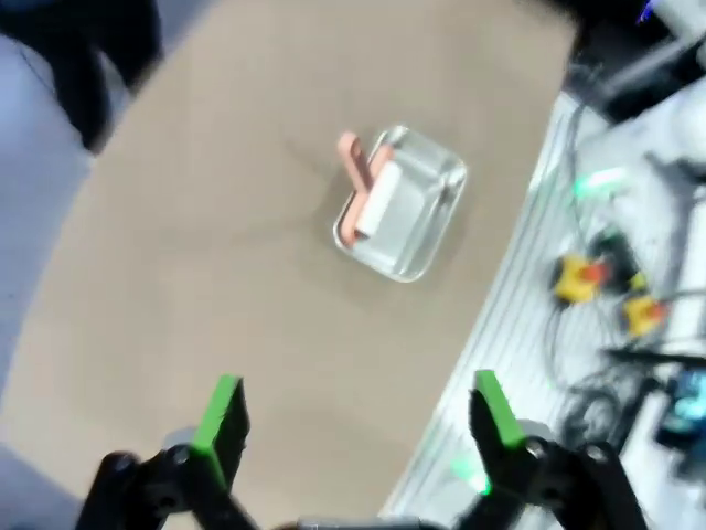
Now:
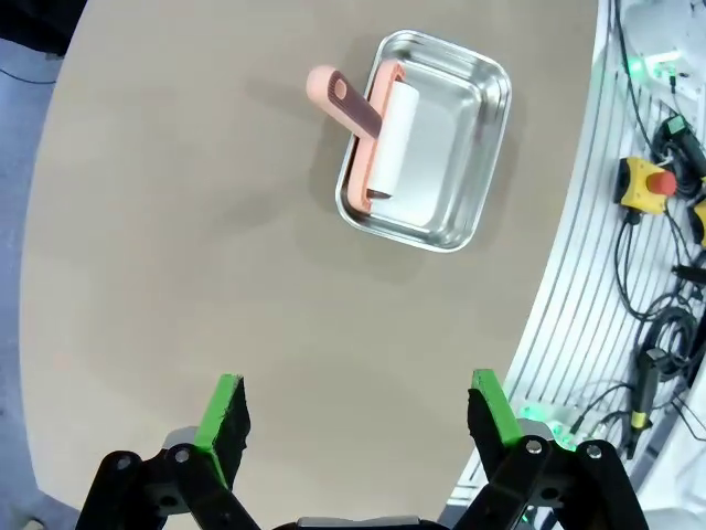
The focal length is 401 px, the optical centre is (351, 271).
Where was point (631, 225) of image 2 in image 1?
[561, 313]
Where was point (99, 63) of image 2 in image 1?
[178, 93]
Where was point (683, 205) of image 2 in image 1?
[611, 303]
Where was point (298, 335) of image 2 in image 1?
[280, 332]
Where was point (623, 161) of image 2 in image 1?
[560, 257]
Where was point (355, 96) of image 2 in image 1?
[364, 159]
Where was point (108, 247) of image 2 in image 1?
[147, 231]
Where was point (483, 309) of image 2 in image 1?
[425, 341]
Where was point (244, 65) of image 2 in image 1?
[285, 128]
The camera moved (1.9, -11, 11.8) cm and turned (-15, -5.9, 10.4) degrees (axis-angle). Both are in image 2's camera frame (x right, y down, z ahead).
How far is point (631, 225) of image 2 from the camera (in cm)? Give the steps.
Same point in image 1: (561, 313)
Lens distortion: too large to triangulate
Estimated depth ≈ 54.4 cm
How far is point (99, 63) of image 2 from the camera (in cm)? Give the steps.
Same point in image 1: (178, 93)
Lens distortion: too large to triangulate
Estimated depth ≈ 33.3 cm
